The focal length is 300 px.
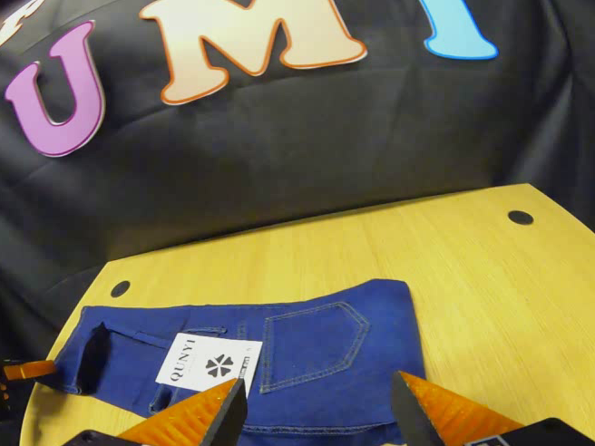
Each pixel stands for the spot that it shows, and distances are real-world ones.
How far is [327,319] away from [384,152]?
1.282 feet

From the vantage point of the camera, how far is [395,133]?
20.86 inches

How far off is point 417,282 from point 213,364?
0.317m

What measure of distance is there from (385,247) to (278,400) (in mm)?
351

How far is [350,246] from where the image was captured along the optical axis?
53.2 cm

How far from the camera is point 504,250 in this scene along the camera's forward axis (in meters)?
0.415

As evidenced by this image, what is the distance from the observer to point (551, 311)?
27.6cm

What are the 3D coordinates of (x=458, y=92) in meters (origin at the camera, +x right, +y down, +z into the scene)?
(0.316, -0.314, 0.475)

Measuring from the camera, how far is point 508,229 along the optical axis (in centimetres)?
46.1

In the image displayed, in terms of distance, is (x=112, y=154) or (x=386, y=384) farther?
(x=112, y=154)

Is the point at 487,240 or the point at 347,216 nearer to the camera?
the point at 487,240

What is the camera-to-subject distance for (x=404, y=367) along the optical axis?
0.238 meters

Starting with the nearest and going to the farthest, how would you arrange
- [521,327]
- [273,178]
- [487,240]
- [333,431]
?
[333,431] < [521,327] < [487,240] < [273,178]

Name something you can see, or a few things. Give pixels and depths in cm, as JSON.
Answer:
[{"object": "back pocket", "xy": [314, 344], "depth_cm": 29.6}, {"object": "wooden tabletop", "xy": [550, 306], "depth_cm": 28.3}]

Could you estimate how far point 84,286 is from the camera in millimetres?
709

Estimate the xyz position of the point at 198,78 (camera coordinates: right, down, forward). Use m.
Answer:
(-0.180, -0.304, 0.450)

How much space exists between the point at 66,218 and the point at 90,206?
0.100m

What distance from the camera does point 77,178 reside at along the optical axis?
52.5 cm
